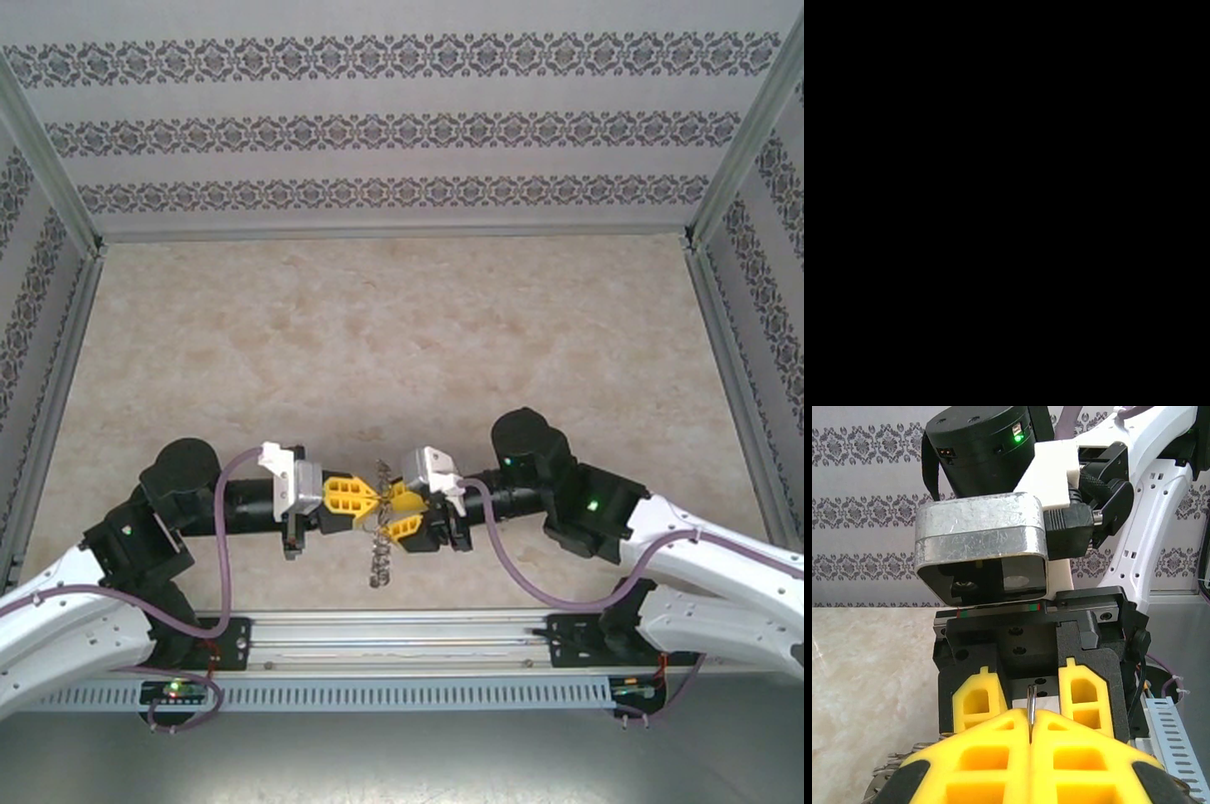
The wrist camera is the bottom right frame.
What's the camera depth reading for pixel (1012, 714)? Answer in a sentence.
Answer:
The distance between the lens and pixel (1012, 714) is 87 millimetres.
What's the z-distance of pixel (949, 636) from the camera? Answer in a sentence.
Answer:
From the lens, pixel (949, 636) is about 154 millimetres away.
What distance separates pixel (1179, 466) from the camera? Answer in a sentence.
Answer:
The camera is separated from pixel (1179, 466) by 381 millimetres.
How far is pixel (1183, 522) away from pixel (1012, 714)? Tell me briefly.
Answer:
Straight-line distance, pixel (1183, 522) to pixel (1012, 714): 706 millimetres.
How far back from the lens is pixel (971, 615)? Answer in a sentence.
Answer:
Looking through the camera, pixel (971, 615) is about 158 millimetres away.
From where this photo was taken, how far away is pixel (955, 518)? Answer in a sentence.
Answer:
Along the camera's viewing axis, pixel (955, 518) is 103 millimetres out.
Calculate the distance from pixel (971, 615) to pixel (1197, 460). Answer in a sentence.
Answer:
distance from pixel (971, 615) to pixel (1197, 460) is roughly 379 millimetres
